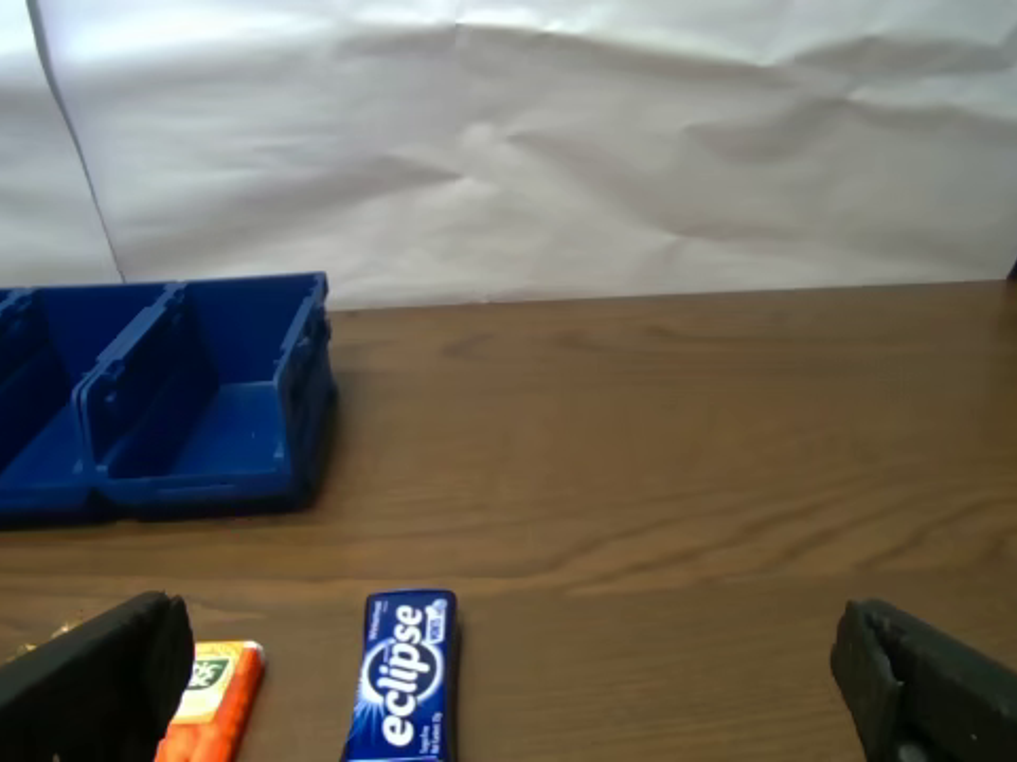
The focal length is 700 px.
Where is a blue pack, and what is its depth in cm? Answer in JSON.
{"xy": [403, 727], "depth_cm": 24.1}
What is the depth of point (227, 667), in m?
0.28
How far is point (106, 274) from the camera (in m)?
0.58
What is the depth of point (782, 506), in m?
0.38
